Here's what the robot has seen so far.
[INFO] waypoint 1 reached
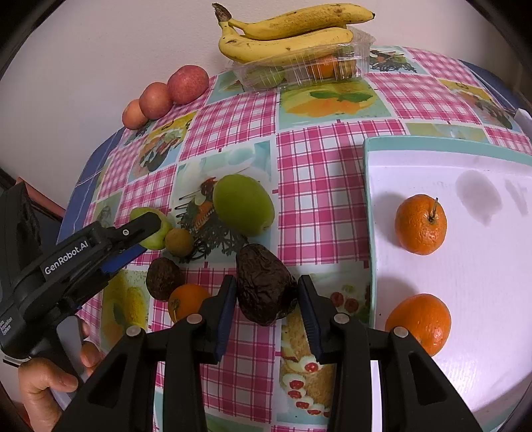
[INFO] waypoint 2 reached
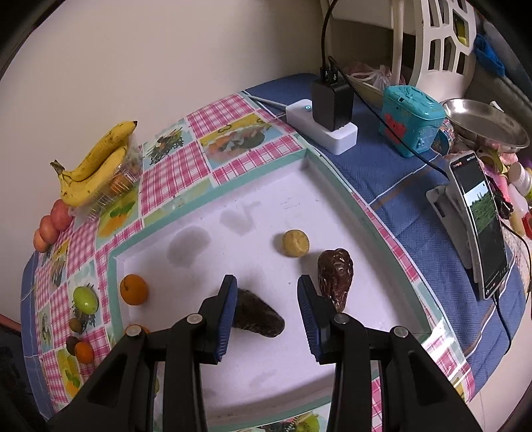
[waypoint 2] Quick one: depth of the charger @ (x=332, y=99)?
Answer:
19.2 cm, roughly.
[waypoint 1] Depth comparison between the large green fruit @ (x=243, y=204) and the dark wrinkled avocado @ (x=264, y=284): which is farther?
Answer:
The large green fruit is further.
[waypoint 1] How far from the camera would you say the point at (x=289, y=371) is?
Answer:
Maybe 11.1 cm.
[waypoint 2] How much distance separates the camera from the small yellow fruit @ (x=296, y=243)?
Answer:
Estimated at 17.9 cm.
